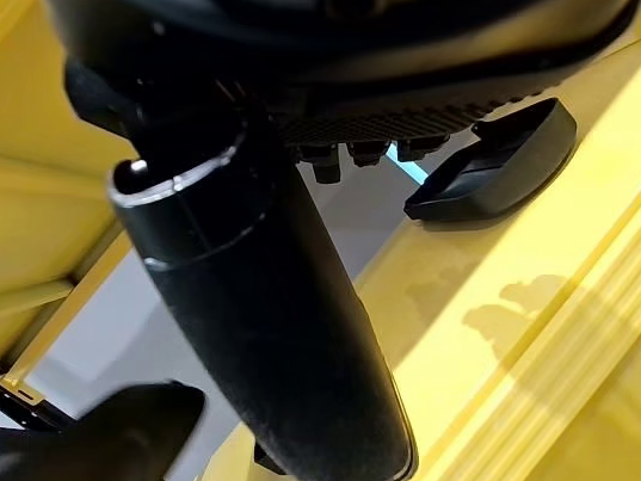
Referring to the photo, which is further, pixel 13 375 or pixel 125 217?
pixel 13 375

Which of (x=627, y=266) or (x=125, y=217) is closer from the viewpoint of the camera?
(x=125, y=217)

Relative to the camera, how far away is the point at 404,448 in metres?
0.08

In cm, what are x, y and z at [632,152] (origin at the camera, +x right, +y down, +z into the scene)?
(20.8, -5.9, 24.0)

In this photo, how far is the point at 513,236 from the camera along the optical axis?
293mm

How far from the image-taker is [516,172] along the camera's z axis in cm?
29.6

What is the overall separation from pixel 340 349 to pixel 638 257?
0.21m

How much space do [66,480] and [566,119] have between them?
386 millimetres

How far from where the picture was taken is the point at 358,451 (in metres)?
0.07

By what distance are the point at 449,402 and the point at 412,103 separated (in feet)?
0.70

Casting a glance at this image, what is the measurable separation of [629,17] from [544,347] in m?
0.18

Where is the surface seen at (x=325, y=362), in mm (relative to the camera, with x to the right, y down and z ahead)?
(1, 22, 66)

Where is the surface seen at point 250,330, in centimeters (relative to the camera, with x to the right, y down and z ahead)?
(-1.2, 1.5, 6.1)

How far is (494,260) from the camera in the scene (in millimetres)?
291

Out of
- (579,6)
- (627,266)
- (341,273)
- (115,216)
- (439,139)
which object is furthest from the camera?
(115,216)

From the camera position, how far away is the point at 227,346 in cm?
6.2

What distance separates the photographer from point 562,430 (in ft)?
0.64

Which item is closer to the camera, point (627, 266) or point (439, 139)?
point (439, 139)

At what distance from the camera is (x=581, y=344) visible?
19.6 centimetres

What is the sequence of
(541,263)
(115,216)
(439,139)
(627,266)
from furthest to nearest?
(115,216), (541,263), (627,266), (439,139)

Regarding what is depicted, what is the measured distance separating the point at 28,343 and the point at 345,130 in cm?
75.6

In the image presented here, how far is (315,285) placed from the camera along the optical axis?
0.204ft
